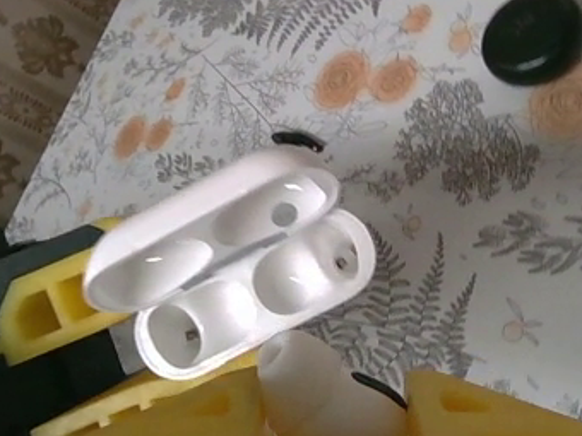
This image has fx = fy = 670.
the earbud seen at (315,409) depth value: 8.5 centimeters
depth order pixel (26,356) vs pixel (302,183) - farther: Pixel (26,356)
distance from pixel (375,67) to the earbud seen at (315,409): 31.5 centimeters
